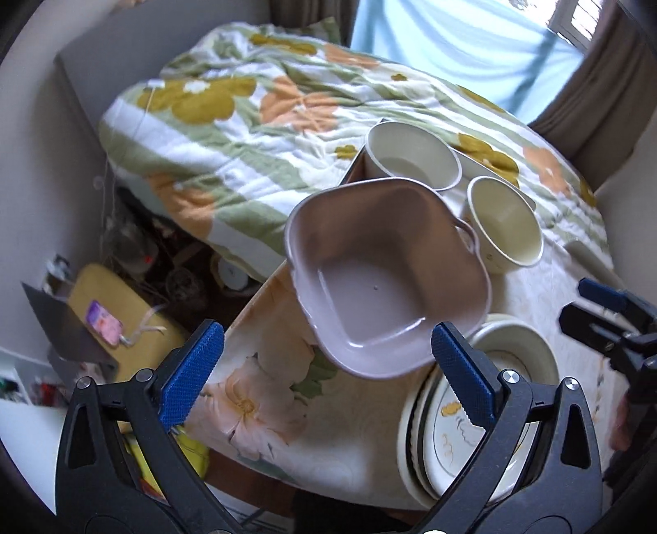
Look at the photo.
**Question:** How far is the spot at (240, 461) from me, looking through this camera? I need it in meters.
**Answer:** The spot at (240, 461) sits about 0.149 m away.

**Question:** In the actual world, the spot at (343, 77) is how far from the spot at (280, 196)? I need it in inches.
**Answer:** 20.8 in

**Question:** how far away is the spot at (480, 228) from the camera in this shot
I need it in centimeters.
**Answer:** About 20.8 cm from the camera.

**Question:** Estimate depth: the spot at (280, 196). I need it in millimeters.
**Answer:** It's about 496 mm away.

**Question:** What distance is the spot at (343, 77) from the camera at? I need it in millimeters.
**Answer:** Depth: 692 mm.

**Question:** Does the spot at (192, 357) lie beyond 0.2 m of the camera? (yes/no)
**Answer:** no

